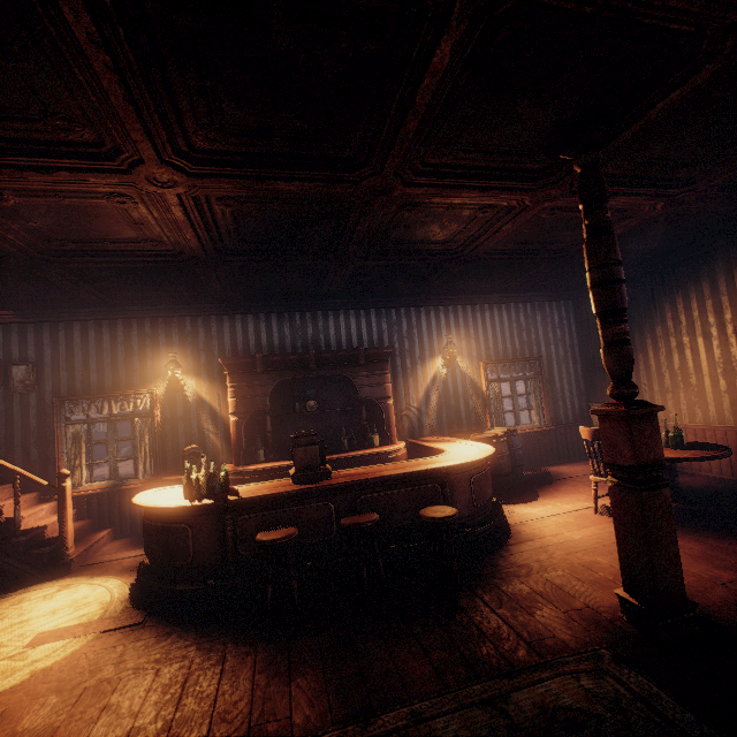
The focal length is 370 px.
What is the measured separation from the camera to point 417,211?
4.14 meters

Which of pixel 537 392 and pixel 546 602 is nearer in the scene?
pixel 546 602

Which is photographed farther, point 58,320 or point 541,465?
point 541,465

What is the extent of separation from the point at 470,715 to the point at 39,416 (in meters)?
7.37

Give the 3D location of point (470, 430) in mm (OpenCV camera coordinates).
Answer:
(2136, 1291, 7723)

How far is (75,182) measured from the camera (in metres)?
3.06

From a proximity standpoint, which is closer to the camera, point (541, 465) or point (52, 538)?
point (52, 538)

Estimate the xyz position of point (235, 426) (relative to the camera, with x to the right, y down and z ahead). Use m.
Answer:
(-2.33, 1.02, 6.47)

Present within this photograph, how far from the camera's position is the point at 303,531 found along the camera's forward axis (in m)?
4.22

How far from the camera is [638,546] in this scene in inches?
109

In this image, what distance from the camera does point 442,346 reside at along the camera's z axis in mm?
8000

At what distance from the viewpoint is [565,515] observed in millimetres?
5199

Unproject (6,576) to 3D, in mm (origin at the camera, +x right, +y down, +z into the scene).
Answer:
(-4699, 2697, 4781)

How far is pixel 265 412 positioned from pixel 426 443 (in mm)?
2966

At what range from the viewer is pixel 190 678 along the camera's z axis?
2732 mm

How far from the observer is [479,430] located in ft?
26.3

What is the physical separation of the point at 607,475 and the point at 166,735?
5.28 m

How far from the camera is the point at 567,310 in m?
8.86

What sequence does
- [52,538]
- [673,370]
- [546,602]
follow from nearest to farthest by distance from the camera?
[546,602] < [52,538] < [673,370]

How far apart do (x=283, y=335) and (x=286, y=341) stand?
0.12 m

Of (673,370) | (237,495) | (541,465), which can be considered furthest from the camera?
(541,465)

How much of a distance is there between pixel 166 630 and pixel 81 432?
14.2 ft

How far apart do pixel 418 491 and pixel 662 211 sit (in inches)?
189
